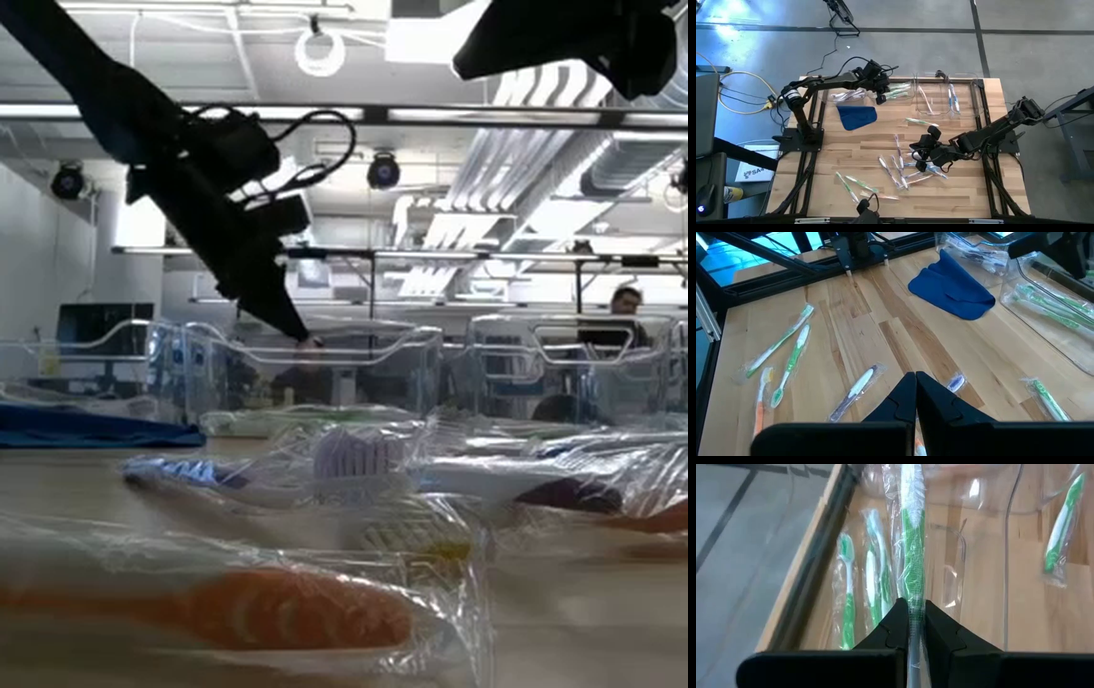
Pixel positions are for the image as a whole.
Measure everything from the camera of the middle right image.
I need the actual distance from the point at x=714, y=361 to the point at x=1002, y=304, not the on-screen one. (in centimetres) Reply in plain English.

It's about 58 cm.

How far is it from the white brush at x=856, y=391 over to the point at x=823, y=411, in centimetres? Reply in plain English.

6 cm

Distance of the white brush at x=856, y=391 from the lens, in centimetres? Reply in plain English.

Close to 31 cm.

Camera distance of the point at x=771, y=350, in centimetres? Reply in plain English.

38 cm.

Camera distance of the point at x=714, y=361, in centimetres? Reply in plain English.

That's 38 cm.

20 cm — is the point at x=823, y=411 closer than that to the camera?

no

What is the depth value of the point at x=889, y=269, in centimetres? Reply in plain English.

53 cm.

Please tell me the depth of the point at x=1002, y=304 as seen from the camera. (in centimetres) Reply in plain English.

Approximately 42 cm.

